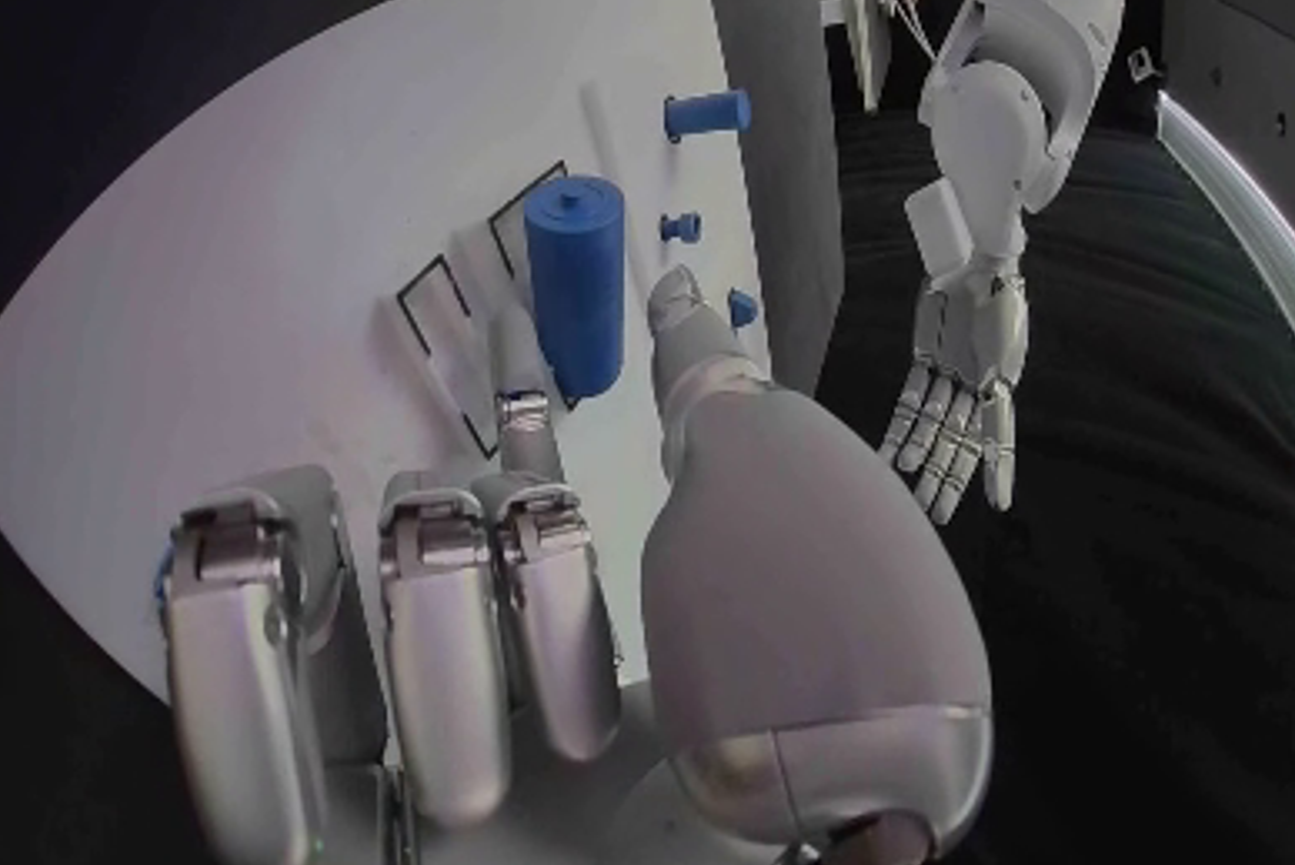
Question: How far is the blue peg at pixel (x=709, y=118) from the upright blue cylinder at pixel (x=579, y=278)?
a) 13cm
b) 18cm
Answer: a

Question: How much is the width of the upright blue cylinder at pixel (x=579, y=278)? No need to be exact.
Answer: 3cm

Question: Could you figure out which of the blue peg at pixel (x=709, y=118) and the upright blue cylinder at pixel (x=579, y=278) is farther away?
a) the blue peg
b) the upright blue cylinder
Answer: a

